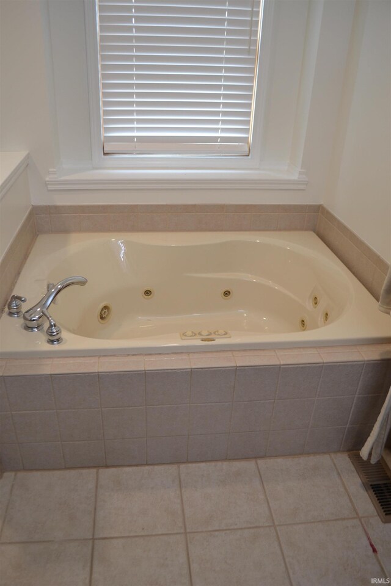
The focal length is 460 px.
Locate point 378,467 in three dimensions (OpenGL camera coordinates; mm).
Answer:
(721, -689, -1824)

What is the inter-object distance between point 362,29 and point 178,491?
212 cm

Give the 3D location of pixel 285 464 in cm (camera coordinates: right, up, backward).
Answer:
(36, -68, -185)

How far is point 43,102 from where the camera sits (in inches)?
83.6

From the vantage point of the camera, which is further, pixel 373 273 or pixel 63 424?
pixel 373 273

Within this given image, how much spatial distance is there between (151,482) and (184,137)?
1714 mm

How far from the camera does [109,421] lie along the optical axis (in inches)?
65.9

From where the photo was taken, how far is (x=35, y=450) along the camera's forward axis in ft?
5.59

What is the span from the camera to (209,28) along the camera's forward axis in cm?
226

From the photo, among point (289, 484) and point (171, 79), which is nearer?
point (289, 484)

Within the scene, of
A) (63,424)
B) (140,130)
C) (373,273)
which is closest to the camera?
(63,424)

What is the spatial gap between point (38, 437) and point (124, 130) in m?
1.57

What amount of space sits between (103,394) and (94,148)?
1383 millimetres

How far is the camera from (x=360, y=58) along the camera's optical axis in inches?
83.7

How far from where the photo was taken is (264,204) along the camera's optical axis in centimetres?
250

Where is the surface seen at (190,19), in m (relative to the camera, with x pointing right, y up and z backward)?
(-0.03, 1.32, -2.23)

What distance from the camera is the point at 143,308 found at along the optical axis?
246cm

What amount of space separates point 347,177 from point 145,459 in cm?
160

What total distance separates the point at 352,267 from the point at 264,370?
0.85 metres

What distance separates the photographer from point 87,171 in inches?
95.0

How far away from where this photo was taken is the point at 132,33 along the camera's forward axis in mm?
2229

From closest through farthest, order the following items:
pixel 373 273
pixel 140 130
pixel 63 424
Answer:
1. pixel 63 424
2. pixel 373 273
3. pixel 140 130

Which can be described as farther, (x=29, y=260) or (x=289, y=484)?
(x=29, y=260)
